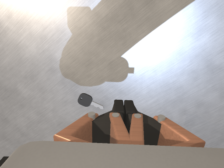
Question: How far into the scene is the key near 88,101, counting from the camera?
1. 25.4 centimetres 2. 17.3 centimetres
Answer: 1

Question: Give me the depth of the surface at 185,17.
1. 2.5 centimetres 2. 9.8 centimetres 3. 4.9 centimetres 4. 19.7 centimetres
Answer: 4

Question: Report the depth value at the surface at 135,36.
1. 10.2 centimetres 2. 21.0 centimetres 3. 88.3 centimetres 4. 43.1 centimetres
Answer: 2

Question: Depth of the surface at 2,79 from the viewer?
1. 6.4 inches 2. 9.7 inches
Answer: 2

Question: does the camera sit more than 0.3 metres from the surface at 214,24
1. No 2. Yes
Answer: 1

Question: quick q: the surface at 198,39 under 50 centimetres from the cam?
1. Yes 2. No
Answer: 1

